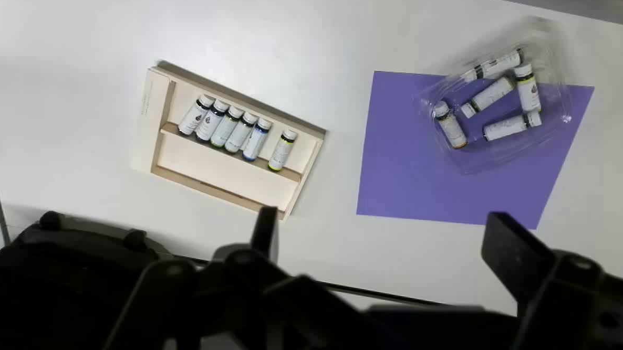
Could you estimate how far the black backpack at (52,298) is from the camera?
62.7 centimetres
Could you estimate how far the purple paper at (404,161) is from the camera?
65.5 centimetres
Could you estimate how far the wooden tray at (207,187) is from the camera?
68.9 centimetres
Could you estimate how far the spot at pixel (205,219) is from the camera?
73.4 centimetres
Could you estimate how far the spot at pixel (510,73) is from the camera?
56.7 centimetres
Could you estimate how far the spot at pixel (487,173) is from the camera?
65.8 centimetres
